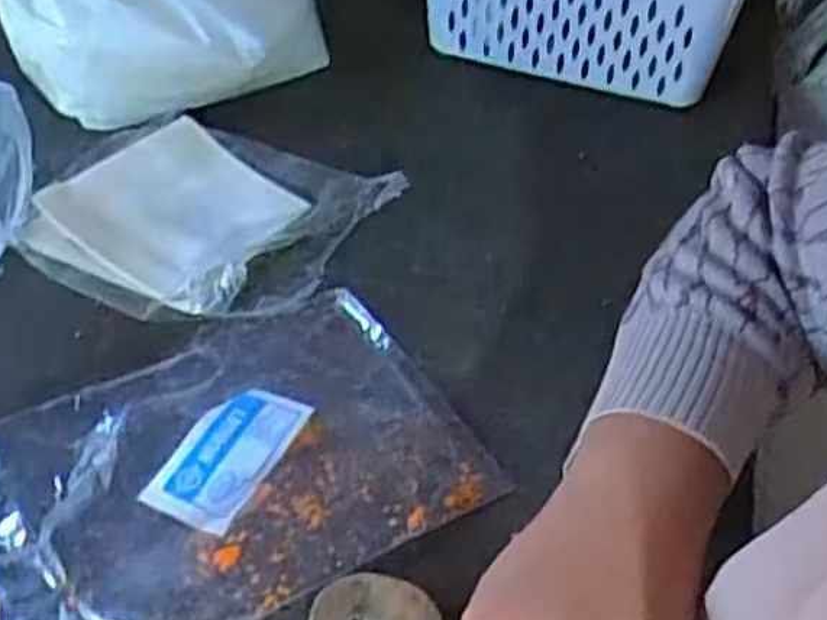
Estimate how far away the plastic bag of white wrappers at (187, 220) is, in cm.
51.6
